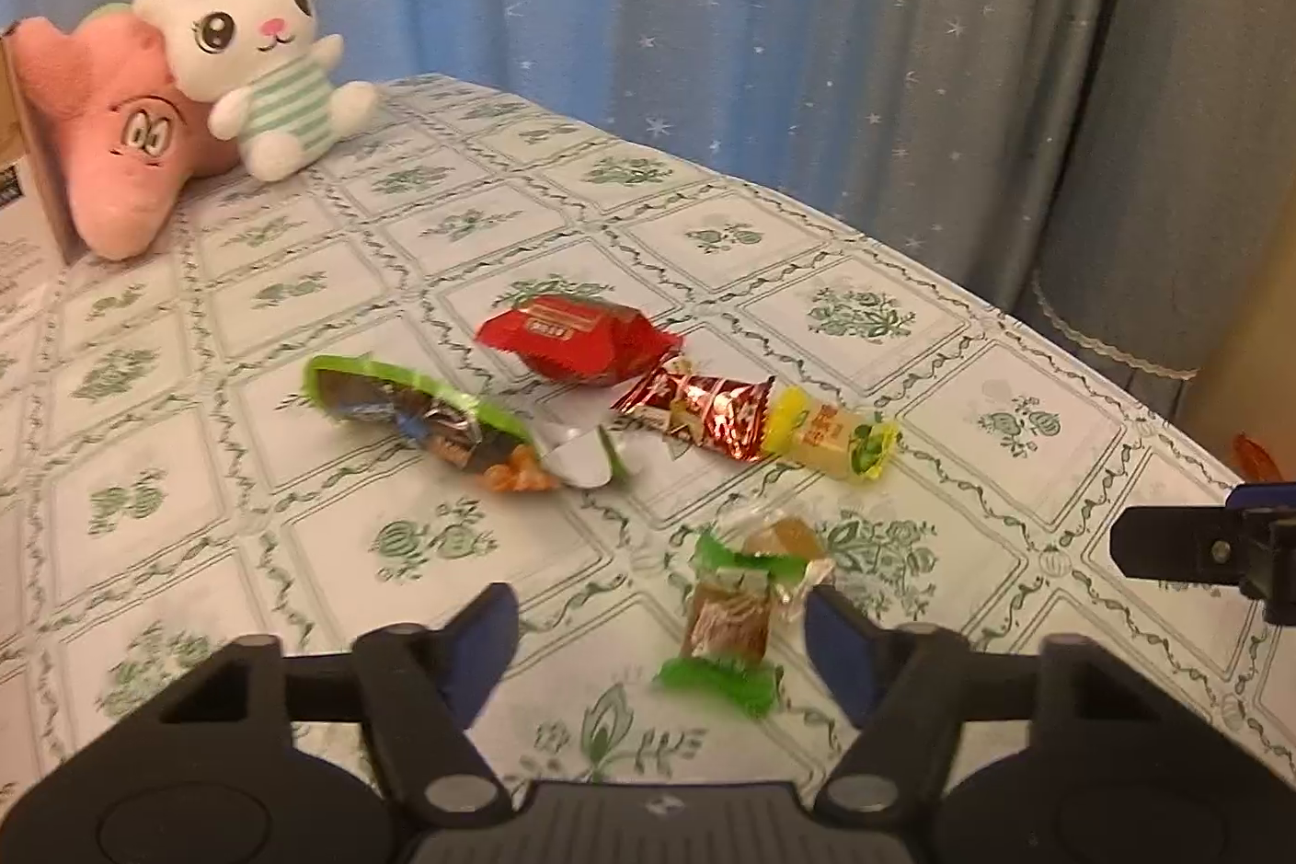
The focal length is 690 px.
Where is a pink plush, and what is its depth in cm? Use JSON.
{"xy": [125, 134], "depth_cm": 32.1}
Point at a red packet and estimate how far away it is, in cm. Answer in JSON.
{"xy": [580, 339], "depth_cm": 22.0}
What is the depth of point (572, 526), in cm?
20.8
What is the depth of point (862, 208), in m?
1.05
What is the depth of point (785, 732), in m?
0.16
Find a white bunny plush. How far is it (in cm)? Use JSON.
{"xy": [254, 47], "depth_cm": 33.5}
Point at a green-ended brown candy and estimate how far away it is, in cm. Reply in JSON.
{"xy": [732, 622], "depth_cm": 16.8}
